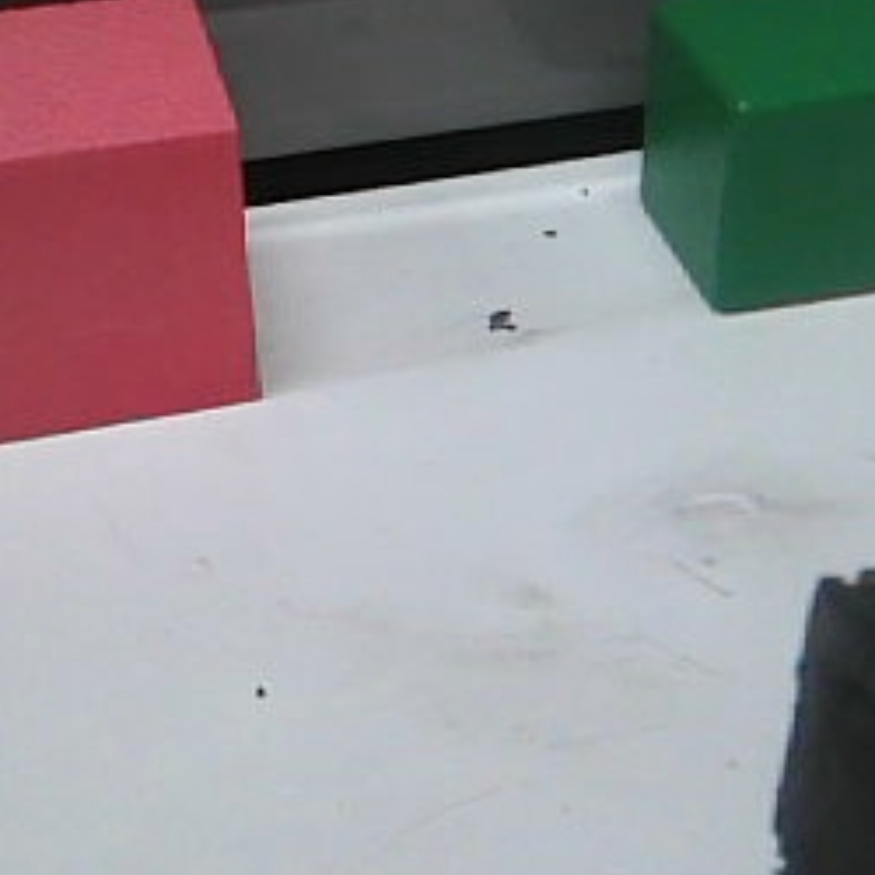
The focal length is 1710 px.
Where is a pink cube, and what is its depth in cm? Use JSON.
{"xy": [64, 134], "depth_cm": 29.9}
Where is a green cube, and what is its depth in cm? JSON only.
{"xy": [803, 106], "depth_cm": 33.0}
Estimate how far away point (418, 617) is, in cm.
28.3
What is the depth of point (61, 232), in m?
0.303
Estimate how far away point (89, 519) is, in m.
0.306
